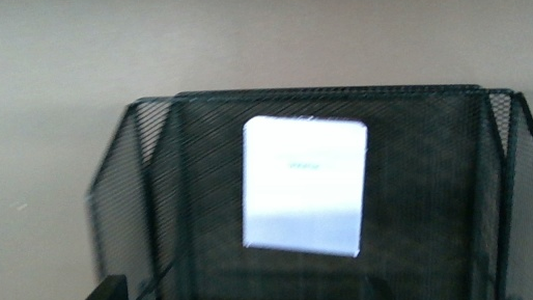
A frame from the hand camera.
how wide the pale phone @ column 305, row 186 is? In millimeters, please. -> 75mm
For the log: distance between the basket @ column 440, row 202 and the pale phone @ column 305, row 186? In millimeters, please. -> 135mm
So how far away from us is the pale phone @ column 305, row 186 in this picture? In millimeters, please. -> 250mm
